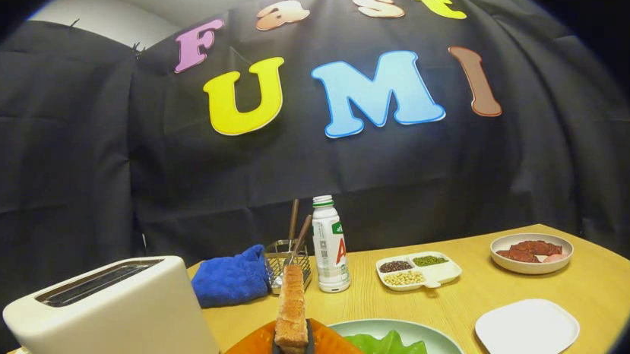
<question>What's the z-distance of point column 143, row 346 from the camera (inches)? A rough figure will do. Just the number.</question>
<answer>5</answer>
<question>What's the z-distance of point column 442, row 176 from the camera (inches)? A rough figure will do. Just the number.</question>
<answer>27</answer>
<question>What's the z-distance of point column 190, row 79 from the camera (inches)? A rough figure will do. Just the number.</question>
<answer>36</answer>
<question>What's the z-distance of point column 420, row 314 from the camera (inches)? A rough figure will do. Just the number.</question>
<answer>12</answer>
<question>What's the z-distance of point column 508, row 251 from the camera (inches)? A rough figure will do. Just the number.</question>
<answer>17</answer>
